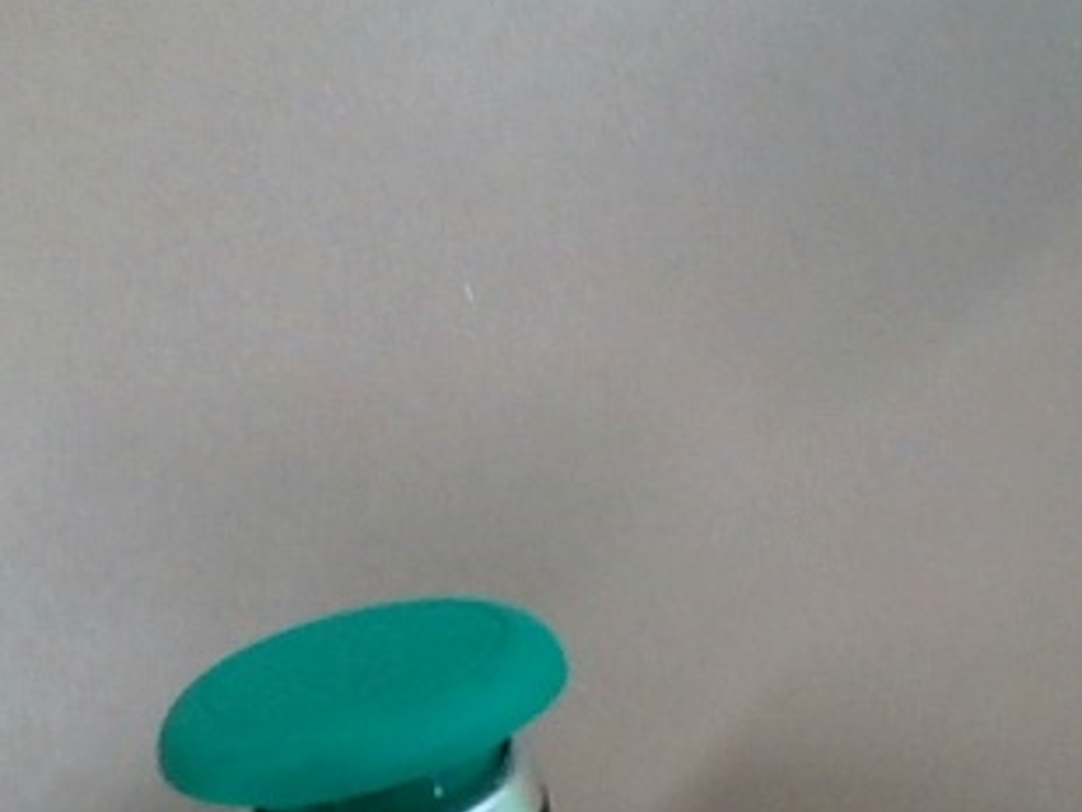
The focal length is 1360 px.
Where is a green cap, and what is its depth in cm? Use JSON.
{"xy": [376, 698], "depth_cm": 12.7}
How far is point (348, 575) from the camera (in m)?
0.330
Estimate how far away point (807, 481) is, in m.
0.333
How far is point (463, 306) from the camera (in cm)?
31.5
